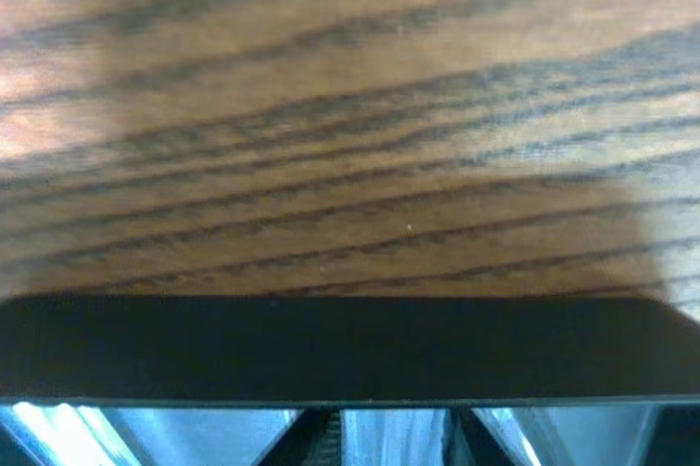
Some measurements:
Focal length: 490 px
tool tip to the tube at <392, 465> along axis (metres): 0.02
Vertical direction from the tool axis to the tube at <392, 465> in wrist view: down
